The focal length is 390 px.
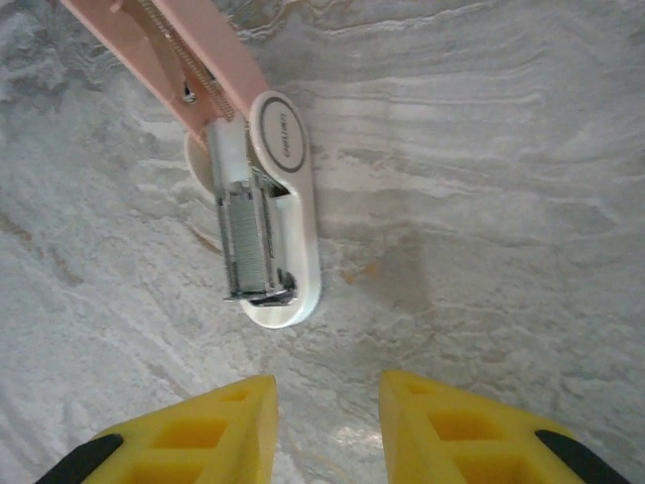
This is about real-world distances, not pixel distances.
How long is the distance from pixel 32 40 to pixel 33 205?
0.091 meters

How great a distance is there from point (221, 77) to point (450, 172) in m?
0.061

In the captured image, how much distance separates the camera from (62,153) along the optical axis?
0.195 metres

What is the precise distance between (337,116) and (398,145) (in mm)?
22

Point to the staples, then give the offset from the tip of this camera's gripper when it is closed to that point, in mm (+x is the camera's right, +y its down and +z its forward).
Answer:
(249, 243), offset (-22, -35, 18)

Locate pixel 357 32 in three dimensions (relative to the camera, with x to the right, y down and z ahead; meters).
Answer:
(0.010, -0.061, 0.114)

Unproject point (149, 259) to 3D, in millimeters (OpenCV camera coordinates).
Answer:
(-70, 7, 158)

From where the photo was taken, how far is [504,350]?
92 mm

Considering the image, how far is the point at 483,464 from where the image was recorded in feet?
0.192

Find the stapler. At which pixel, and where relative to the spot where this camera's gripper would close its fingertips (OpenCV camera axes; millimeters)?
(287, 202), offset (-11, -47, 19)

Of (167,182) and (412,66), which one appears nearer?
(412,66)

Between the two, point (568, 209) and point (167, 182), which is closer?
point (568, 209)

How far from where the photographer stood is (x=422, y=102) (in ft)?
0.341

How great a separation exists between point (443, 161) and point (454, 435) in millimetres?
63

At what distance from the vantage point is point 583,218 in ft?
0.279

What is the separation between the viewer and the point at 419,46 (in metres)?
0.105

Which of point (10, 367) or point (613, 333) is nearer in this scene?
point (613, 333)

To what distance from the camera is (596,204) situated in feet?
0.276

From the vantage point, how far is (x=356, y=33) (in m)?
0.114
